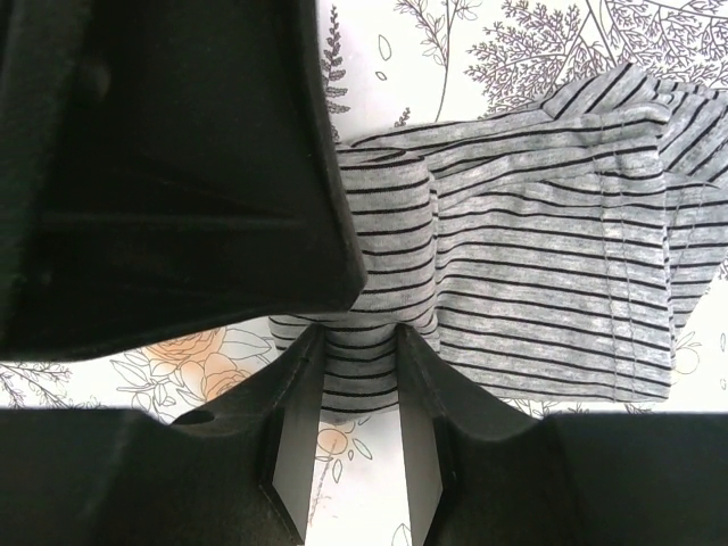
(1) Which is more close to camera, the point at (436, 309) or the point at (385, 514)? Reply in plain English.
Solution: Between the point at (436, 309) and the point at (385, 514), the one closer to the camera is the point at (436, 309).
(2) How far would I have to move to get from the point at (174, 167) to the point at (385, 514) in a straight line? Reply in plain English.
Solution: As the crow flies, the point at (174, 167) to the point at (385, 514) is 16.7 centimetres.
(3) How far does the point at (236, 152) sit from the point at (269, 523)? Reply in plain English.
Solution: The actual distance between the point at (269, 523) and the point at (236, 152) is close to 5.9 centimetres.
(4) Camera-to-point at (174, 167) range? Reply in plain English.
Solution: The z-distance from the camera to the point at (174, 167) is 6.9 centimetres.
